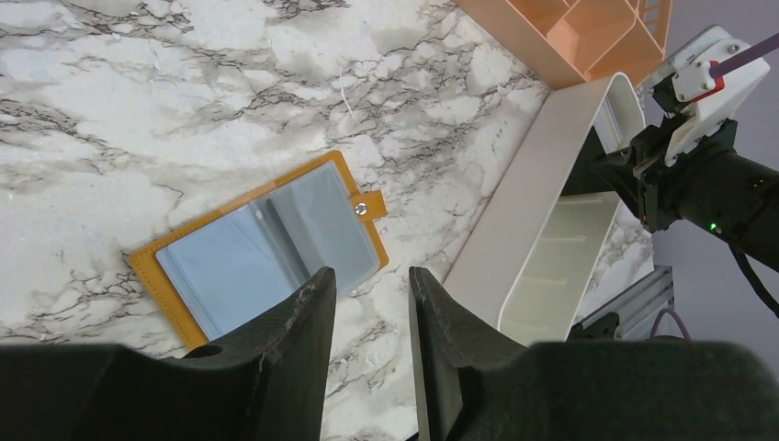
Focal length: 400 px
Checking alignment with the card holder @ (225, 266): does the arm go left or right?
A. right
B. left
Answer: B. left
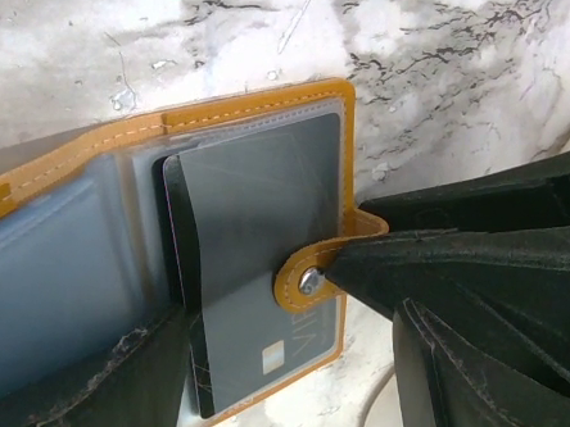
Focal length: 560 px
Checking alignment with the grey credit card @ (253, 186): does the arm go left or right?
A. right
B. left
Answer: B. left
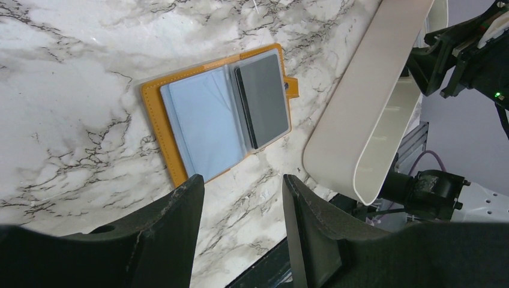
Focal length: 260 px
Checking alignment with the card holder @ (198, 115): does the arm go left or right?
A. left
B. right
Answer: A. left
